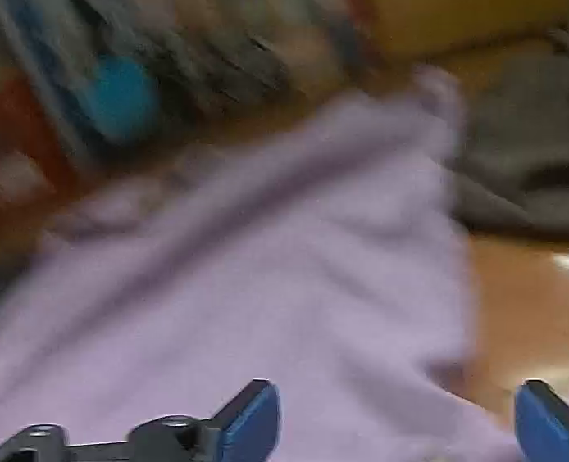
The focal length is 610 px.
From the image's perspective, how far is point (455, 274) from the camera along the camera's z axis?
0.268m

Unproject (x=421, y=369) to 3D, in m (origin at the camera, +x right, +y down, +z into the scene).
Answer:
(0.053, 0.054, 0.232)

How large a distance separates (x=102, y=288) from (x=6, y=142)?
355 millimetres

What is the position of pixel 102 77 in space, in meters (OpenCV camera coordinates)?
(-0.186, -0.153, 0.587)

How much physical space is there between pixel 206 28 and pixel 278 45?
0.079 meters

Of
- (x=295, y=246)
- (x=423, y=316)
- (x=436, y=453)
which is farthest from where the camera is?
(x=295, y=246)

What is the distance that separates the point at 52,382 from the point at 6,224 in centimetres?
37.0

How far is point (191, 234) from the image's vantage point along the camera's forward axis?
380mm

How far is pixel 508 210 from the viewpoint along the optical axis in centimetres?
29.0

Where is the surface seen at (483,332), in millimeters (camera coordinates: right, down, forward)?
(83, 43, 247)

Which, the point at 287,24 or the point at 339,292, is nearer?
the point at 339,292

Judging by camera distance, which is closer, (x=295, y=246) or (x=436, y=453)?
(x=436, y=453)

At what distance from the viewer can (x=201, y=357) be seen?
0.981 feet

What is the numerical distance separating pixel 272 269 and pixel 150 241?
0.311 ft

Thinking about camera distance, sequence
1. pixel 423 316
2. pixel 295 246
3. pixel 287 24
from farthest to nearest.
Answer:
pixel 287 24 > pixel 295 246 > pixel 423 316

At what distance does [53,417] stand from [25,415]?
2.5 cm

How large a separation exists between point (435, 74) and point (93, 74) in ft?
1.157

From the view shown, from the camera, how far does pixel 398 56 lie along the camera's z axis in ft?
1.783

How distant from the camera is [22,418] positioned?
0.318 metres

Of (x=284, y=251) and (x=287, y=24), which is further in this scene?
(x=287, y=24)

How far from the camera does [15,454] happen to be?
0.278 feet

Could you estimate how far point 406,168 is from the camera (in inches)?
14.04

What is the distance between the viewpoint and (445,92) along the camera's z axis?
16.30 inches
